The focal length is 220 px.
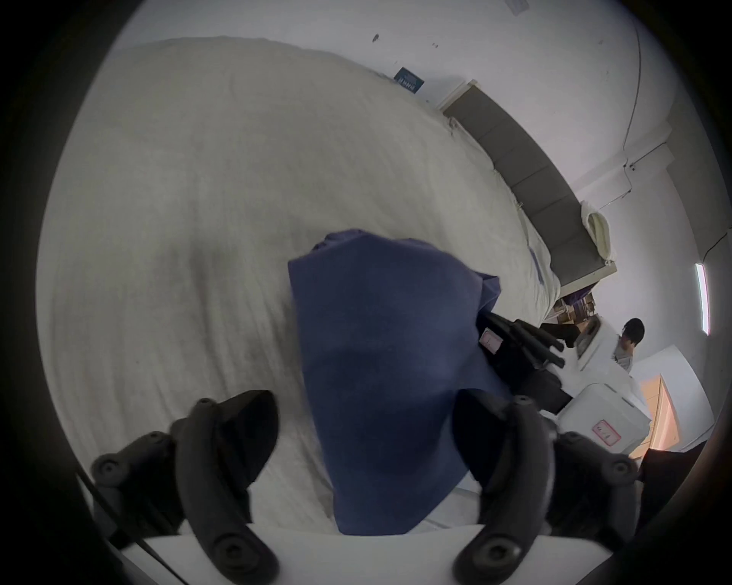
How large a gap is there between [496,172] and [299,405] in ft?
3.581

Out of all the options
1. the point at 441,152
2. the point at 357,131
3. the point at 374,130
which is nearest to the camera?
the point at 357,131

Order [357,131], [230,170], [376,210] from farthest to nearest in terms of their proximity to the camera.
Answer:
[357,131] > [376,210] > [230,170]

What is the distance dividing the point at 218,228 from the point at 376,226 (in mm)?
130

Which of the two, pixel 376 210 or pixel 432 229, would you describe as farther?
pixel 432 229

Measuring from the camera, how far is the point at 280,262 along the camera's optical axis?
126mm

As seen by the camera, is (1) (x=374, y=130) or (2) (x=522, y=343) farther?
(1) (x=374, y=130)

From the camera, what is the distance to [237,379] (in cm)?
9.0

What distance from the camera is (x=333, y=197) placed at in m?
0.171

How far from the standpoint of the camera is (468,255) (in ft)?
0.957

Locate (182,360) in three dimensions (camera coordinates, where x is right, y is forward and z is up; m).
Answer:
(-0.089, 0.076, -0.033)

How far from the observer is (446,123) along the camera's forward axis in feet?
2.429

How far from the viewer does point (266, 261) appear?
12.0cm

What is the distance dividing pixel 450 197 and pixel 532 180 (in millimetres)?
735

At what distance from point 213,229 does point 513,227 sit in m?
0.783

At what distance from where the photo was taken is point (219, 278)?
3.95 inches

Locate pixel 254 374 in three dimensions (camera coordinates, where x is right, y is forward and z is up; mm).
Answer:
(-58, 96, -42)

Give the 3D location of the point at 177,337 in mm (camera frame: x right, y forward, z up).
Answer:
(-93, 78, -22)

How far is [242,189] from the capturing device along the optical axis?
4.89 inches

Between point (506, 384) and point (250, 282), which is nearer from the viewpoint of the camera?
point (250, 282)

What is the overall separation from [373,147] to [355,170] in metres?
0.083

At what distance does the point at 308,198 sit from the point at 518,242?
0.682 m

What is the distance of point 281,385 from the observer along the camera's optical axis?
0.103 metres
